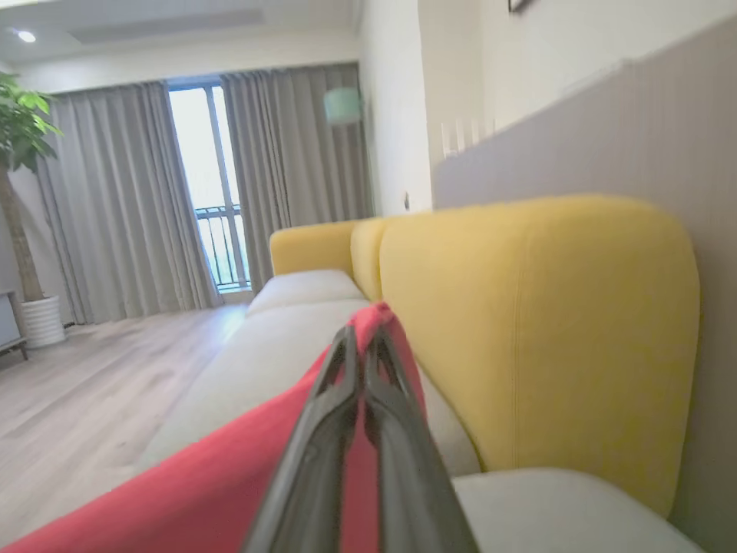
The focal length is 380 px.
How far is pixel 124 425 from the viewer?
139.1cm

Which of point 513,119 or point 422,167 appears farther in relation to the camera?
point 422,167

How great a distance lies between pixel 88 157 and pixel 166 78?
38.92 inches

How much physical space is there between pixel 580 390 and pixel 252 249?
3.41 metres

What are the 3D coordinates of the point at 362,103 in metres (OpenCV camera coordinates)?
(-0.054, -1.540, 3.495)

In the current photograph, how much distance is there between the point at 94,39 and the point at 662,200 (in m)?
4.07

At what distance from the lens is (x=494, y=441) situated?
568 millimetres

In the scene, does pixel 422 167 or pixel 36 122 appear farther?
pixel 36 122

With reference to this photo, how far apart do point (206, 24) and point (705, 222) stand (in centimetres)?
369.8

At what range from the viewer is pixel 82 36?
2980 millimetres

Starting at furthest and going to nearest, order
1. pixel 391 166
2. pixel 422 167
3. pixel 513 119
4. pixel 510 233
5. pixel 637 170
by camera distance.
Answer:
pixel 391 166 → pixel 422 167 → pixel 513 119 → pixel 637 170 → pixel 510 233

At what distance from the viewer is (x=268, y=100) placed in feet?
11.41

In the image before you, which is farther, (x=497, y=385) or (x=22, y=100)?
(x=22, y=100)

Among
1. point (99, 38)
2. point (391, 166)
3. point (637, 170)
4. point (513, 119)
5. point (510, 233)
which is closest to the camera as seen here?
point (510, 233)

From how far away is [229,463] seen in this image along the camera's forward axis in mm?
95

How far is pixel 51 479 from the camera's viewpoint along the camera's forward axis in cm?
107.7

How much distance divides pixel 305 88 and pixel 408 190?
1.91m

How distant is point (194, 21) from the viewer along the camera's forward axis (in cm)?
306.3

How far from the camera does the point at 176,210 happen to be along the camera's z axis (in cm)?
347.3

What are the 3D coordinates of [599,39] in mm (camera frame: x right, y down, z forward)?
(632, -647, 1074)

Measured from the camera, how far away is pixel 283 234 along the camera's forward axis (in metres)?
2.78

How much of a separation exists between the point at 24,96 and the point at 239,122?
1.54 m

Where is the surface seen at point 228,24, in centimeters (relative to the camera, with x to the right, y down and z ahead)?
(-114.0, -205.0, 315.8)
